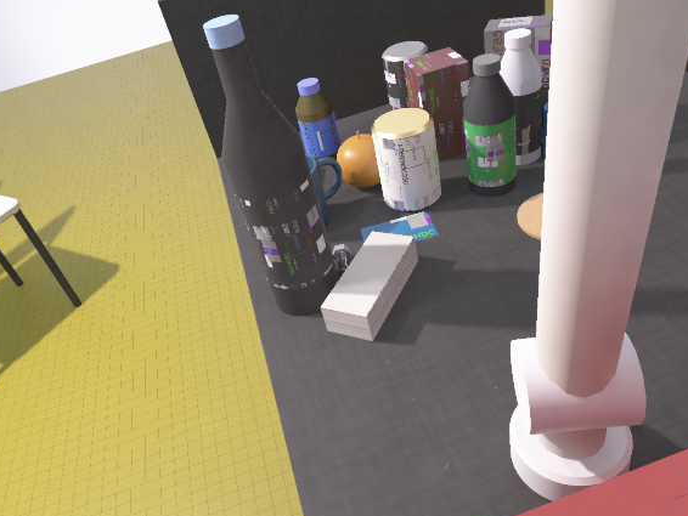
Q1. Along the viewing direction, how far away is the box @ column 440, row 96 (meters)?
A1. About 0.766 m.

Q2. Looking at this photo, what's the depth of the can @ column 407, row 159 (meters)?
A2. About 0.687 m.

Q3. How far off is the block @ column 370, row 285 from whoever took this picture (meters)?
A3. About 0.589 m.

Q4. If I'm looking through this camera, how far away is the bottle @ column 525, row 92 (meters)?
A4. About 0.710 m.

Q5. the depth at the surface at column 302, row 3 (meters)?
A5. About 1.060 m.

